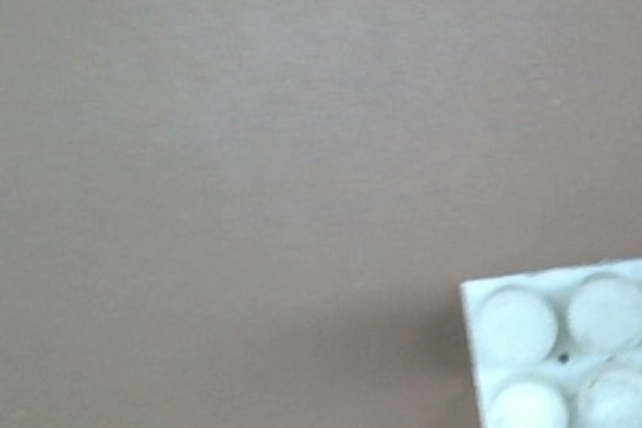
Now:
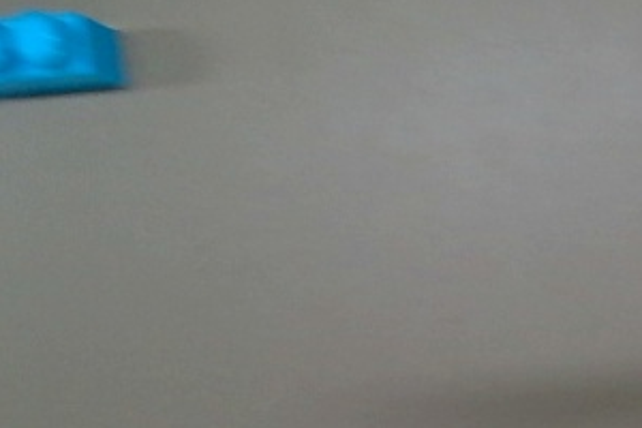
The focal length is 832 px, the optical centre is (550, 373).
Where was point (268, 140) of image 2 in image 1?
out of view
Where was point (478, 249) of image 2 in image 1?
out of view
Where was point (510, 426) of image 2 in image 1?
out of view
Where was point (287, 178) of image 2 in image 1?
out of view
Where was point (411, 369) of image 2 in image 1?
out of view
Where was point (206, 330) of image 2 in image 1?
out of view
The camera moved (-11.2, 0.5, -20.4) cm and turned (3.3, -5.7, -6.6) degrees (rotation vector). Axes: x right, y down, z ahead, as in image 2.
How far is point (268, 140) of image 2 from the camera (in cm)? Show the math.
Match in image 1: out of view, so can't triangulate
Depth by eye: about 48.6 cm
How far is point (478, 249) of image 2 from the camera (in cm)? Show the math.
Match in image 1: out of view, so can't triangulate
Depth by eye: about 49.4 cm
